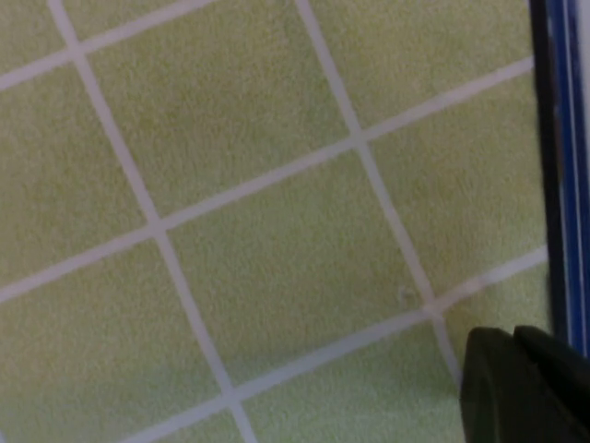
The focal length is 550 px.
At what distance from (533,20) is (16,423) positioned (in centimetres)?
17.4

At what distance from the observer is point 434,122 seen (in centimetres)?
15.1

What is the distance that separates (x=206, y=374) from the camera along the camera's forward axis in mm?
148

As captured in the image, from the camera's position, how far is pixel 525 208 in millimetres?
153

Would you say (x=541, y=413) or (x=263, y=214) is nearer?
(x=541, y=413)

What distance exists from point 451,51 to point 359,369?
90mm

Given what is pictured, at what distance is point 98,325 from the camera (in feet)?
0.479

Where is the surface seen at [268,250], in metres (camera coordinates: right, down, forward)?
(-0.006, 0.006, 0.149)

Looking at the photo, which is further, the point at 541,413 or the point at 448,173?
the point at 448,173

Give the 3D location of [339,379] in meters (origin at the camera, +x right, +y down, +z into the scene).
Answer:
(0.013, 0.041, 0.150)

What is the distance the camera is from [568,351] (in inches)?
3.85

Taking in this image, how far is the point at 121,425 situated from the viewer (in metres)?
0.147

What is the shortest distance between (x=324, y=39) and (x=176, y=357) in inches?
3.67

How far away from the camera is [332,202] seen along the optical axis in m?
0.150

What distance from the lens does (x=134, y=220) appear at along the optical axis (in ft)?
0.480

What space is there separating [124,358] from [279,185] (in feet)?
0.200

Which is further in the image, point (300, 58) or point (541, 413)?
point (300, 58)

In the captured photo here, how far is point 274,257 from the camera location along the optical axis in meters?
0.149

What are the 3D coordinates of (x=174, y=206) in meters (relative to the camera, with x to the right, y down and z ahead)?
(-0.031, -0.006, 0.147)

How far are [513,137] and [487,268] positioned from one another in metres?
0.036

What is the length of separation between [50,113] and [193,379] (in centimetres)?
7.8
